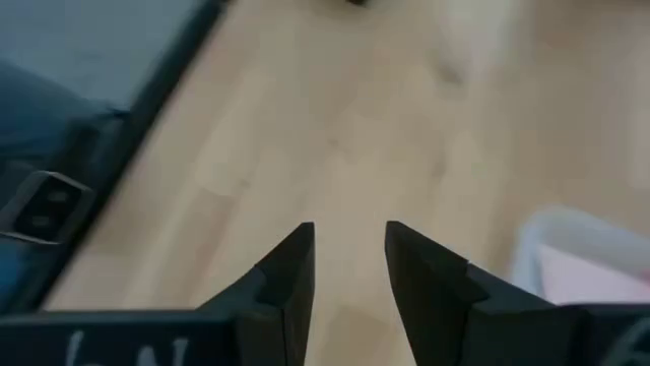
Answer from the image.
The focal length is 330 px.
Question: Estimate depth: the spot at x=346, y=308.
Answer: About 8.9 inches.

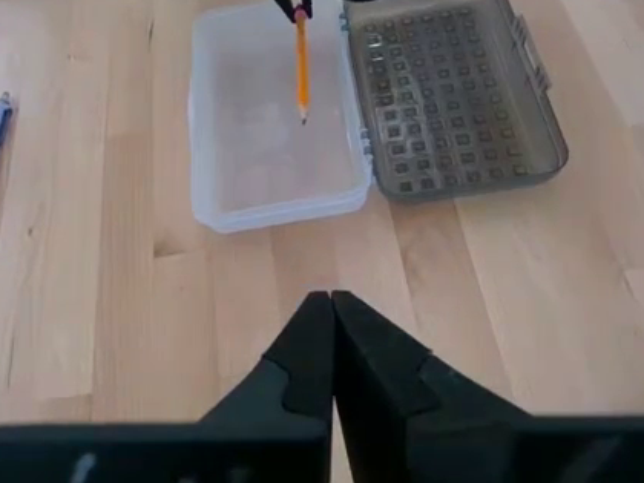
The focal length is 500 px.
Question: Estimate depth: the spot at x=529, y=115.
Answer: About 15.3 inches.

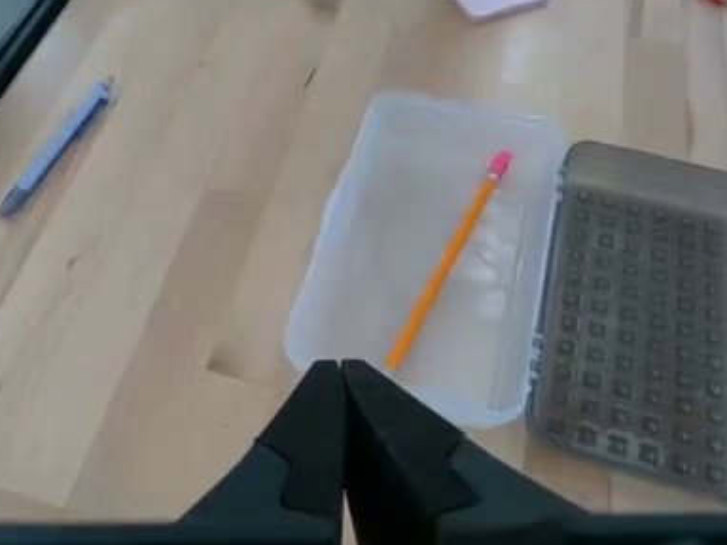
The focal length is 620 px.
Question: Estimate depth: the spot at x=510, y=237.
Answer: About 16.8 inches.

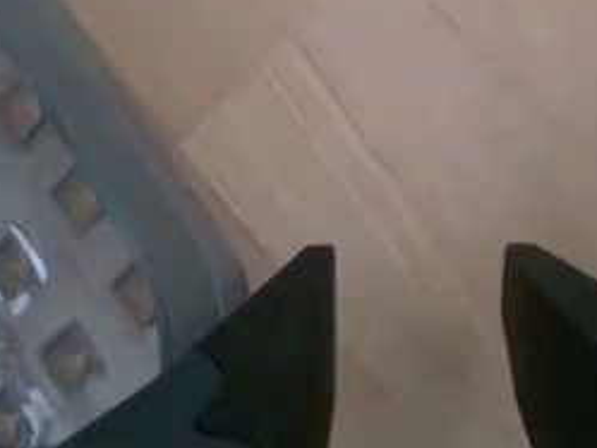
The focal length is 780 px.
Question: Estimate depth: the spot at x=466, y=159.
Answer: About 4.6 inches.

